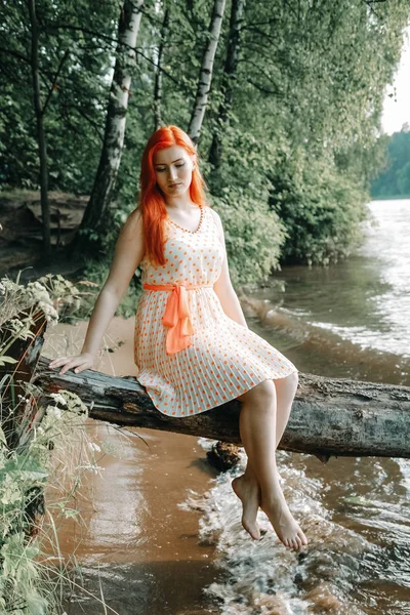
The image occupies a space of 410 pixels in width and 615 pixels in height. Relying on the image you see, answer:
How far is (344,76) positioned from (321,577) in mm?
9056

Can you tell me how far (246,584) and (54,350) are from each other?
1668 millimetres

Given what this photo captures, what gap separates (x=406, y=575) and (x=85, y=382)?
74.9 inches

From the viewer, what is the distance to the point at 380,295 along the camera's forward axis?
38.1ft

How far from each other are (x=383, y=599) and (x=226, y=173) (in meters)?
7.81

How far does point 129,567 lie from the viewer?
9.75 ft

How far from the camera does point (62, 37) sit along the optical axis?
26.5 feet

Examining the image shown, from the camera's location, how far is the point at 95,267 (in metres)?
7.39

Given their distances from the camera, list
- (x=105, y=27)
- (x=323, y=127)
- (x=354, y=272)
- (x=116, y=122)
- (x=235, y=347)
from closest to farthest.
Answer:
(x=235, y=347)
(x=116, y=122)
(x=105, y=27)
(x=323, y=127)
(x=354, y=272)

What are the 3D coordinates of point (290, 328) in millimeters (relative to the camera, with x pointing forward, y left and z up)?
(8781, -1230, -302)

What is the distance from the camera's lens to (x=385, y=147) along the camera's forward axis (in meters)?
22.5

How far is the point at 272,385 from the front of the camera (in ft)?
8.66

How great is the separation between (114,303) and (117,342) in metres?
3.35

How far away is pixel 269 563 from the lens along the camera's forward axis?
10.3ft

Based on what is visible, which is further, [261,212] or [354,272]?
[354,272]

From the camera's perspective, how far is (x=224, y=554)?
3199 millimetres

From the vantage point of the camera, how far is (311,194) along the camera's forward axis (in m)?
15.5

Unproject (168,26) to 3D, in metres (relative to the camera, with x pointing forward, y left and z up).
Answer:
(8.54, 0.51, 3.93)

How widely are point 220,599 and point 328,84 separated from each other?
30.2 ft

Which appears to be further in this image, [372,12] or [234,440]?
[372,12]

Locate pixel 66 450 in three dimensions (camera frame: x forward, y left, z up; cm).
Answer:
(323, 74, -76)

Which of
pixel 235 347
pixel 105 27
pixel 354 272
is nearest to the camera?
pixel 235 347

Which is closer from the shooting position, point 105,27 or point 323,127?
point 105,27
